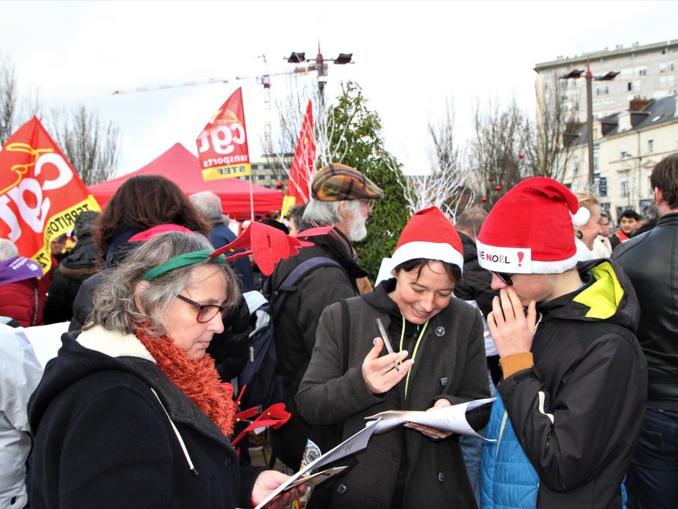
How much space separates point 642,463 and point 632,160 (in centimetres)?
5339

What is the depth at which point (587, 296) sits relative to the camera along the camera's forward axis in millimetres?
2086

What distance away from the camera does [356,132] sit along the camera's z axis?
611 cm

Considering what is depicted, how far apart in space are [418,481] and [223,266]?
1.21 metres

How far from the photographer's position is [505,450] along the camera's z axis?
2.18 meters

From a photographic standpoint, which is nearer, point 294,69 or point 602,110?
point 294,69

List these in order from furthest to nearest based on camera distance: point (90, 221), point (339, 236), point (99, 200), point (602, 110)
point (602, 110), point (99, 200), point (90, 221), point (339, 236)

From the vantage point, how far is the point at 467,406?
208 cm

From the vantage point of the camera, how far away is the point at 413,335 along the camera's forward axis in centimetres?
258

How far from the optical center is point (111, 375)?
1.54m

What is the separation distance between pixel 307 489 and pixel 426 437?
56 cm

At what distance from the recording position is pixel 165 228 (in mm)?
3332

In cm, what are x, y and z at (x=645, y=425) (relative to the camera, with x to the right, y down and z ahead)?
(165, 92, 306)

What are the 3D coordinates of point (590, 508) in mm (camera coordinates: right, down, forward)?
(853, 862, 1940)

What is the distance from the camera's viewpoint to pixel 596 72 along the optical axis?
259ft

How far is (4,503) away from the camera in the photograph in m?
2.44

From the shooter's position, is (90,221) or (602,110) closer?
(90,221)

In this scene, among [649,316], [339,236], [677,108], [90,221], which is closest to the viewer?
[649,316]

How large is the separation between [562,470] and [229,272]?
1312mm

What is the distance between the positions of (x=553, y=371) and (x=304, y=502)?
3.87ft

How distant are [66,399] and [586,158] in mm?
57535

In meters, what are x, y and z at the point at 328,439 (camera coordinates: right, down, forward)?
(-0.05, 0.85, 2.66)

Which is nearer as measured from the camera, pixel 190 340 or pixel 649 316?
pixel 190 340
